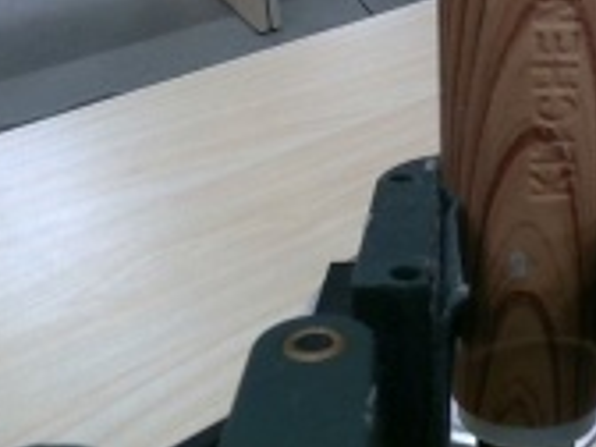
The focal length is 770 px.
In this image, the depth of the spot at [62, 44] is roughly 203.9 cm.
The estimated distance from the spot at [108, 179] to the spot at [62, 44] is 168.8 cm.
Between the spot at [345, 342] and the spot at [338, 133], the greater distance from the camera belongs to the spot at [338, 133].
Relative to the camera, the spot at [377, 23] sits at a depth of 59.2 cm.
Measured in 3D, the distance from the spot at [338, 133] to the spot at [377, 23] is 14.9 cm.
